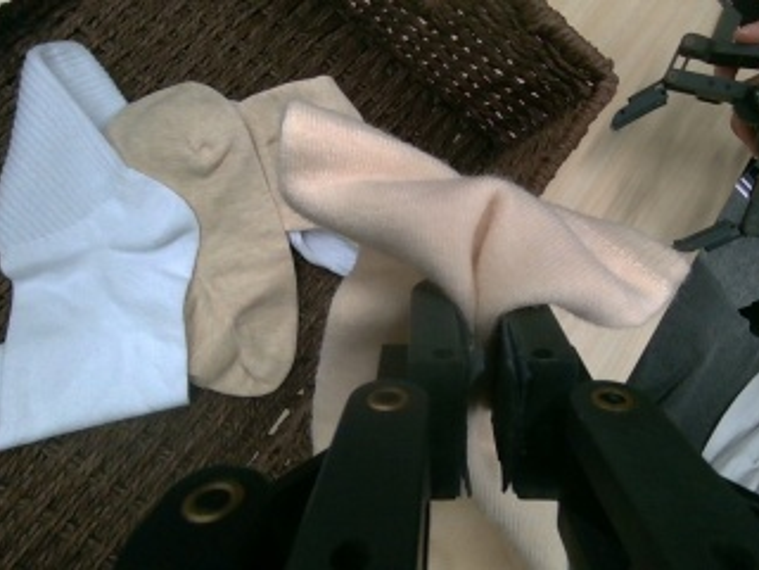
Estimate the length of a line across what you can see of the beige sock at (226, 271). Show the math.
Physical span ≈ 16.2 cm
Endpoints: (165, 92), (267, 390)
Span in pixels = sqrt((267 - 165)^2 + (390 - 92)^2) = 315 px
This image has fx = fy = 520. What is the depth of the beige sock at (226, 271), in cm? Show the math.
Distance = focal length * physical span / span in pixels = 520 * 16.2 / 315 = 26.7 cm
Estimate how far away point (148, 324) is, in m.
0.26
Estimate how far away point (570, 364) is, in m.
0.08
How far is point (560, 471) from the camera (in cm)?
7.9
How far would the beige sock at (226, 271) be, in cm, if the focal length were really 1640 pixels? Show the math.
Distance = focal length * physical span / span in pixels = 1640 * 16.2 / 315 = 84.3 cm
